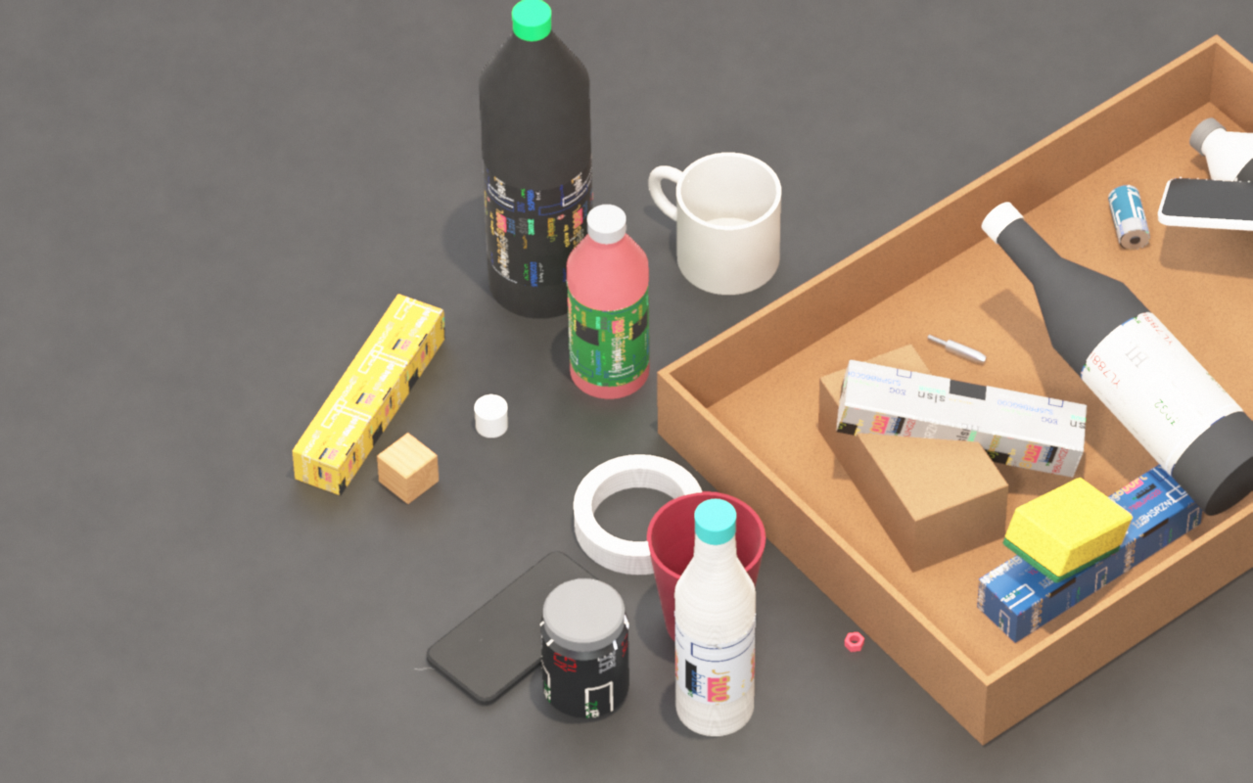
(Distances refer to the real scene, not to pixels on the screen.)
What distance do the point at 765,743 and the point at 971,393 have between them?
0.334m

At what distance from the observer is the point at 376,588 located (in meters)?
3.957

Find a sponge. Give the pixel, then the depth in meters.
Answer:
(1067, 529), 3.860 meters

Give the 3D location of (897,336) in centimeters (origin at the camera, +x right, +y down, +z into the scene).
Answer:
(22.1, -4.5, 411.8)

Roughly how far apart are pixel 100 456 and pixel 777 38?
0.722 metres

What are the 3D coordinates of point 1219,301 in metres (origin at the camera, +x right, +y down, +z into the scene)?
(0.487, -0.074, 4.138)

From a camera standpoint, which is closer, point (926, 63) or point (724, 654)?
point (724, 654)

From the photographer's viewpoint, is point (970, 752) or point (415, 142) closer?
point (970, 752)

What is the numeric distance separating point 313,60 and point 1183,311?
30.93 inches

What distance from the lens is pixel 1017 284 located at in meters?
4.153

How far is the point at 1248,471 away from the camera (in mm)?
3917

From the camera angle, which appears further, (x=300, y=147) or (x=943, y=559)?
(x=300, y=147)

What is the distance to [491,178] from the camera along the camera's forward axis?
13.245ft

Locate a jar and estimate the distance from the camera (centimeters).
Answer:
(584, 648), 380.3 centimeters

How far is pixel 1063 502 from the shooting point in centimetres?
388.9

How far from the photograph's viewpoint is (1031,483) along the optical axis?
13.173 feet

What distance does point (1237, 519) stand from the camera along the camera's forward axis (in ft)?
12.781

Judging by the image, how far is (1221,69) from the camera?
167.15 inches

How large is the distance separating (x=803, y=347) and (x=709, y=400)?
98mm
